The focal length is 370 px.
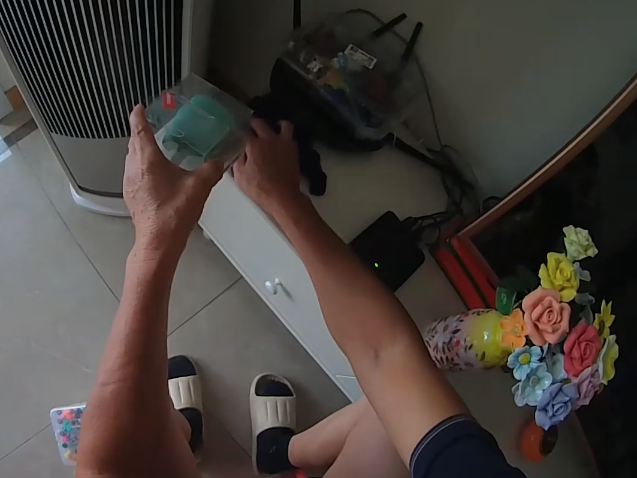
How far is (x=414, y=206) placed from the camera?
60.9cm

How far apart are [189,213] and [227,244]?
1.493ft

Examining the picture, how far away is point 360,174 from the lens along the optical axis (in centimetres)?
59.4

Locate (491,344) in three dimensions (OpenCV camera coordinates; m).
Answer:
(0.230, 0.131, 0.425)

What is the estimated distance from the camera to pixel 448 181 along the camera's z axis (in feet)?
2.191

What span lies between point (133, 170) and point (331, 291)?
24.6 centimetres

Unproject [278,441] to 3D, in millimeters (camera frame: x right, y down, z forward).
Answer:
(-67, 453, 736)

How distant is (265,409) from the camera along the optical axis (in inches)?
29.85

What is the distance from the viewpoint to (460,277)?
0.580 meters

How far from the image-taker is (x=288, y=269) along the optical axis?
2.191 feet

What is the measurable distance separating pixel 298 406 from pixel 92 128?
2.430 ft

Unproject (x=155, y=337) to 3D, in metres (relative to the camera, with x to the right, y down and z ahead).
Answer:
(-0.145, 0.092, 0.304)

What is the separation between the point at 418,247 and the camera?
59.3 centimetres

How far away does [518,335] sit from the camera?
331mm

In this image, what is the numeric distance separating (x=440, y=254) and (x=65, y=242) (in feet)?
2.769

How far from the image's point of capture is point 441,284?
0.587 metres

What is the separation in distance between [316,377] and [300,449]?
24.9cm
